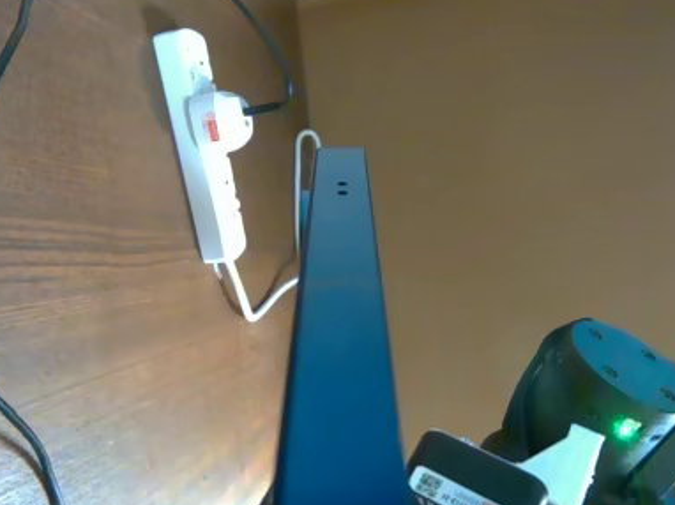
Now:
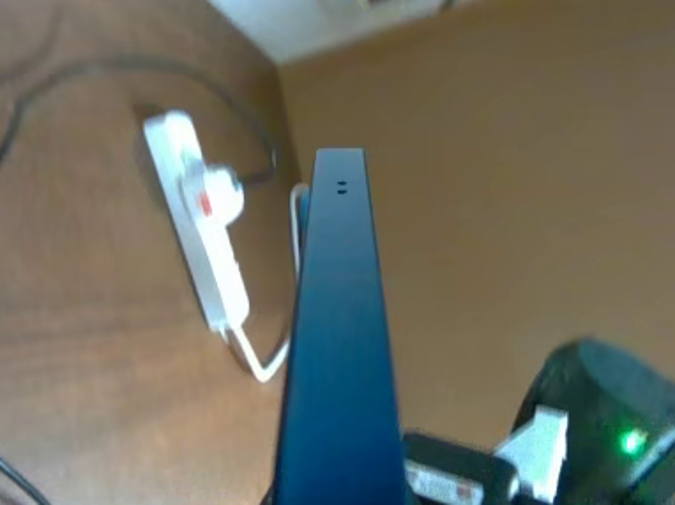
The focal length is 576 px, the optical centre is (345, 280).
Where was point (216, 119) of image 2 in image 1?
[229, 41]
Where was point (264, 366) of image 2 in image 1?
[254, 308]
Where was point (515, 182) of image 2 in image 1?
[528, 150]
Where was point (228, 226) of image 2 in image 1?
[233, 154]
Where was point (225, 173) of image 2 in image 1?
[235, 100]
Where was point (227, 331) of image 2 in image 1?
[219, 264]
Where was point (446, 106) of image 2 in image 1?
[468, 62]
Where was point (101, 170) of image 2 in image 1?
[105, 75]
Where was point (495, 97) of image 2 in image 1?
[520, 58]
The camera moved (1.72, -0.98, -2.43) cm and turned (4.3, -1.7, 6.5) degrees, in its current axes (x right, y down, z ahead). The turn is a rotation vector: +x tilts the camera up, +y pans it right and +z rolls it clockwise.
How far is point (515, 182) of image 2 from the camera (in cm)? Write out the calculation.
Match in image 1: (528, 150)
Lens distortion: small
Corrected for the turn = (528, 150) rotated by (-4.3, 1.7, -6.5) degrees = (531, 173)
Parallax in x = 531 - 515 = 16 px
Pixels from centre = 531 - 345 = 186 px
Depth = (focal length * move right - pixels from centre * move ahead) / parallax = (576 * 1.72 - 186 * (-2.43)) / 16 = (990.72 - (-451.98)) / 16 = 1442.7 / 16 = 90.2 cm
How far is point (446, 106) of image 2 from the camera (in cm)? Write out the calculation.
Match in image 1: (468, 62)
Lens distortion: small
Corrected for the turn = (468, 62) rotated by (-4.3, 1.7, -6.5) degrees = (460, 96)
Parallax in x = 460 - 446 = 14 px
Pixels from centre = 460 - 345 = 115 px
Depth = (focal length * move right - pixels from centre * move ahead) / parallax = (576 * 1.72 - 115 * (-2.43)) / 14 = (990.72 - (-279.45)) / 14 = 1270.17 / 14 = 90.7 cm
